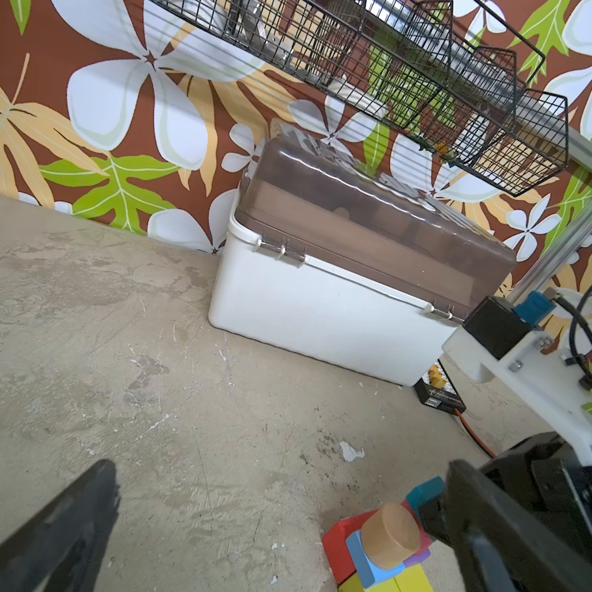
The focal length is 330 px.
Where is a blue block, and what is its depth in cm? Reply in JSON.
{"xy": [428, 490], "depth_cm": 23.7}
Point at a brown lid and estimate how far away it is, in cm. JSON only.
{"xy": [363, 223], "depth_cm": 34.8}
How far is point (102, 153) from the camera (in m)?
0.479
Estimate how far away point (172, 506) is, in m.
0.245
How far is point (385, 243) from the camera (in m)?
0.360
